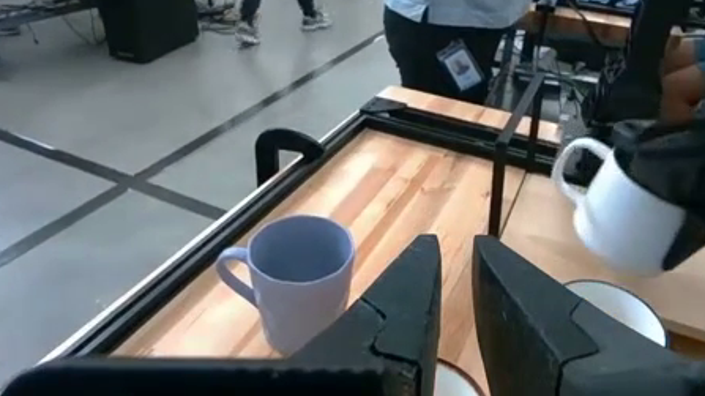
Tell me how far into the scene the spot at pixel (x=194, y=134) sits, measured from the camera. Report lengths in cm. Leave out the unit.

263.6

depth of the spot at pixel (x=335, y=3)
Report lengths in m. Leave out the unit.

4.838

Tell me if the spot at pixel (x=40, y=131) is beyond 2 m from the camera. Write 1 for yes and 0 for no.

1

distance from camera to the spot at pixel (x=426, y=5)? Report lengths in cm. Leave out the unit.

104.6

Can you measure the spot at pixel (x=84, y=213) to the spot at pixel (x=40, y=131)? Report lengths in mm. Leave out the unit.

795

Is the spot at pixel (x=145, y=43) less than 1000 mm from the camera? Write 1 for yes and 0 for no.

0

